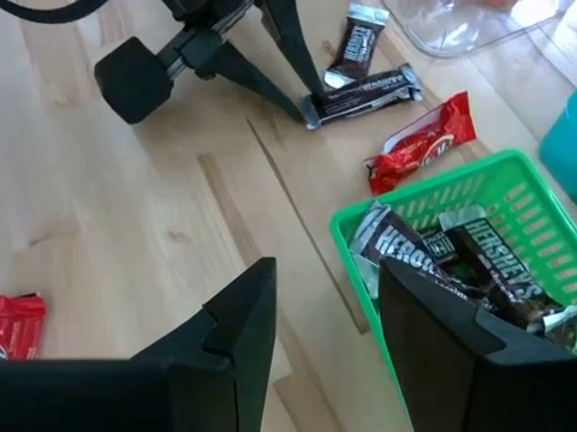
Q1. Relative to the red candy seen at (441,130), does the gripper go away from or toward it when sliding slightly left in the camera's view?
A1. away from

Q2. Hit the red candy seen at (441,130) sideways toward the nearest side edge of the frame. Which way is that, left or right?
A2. right

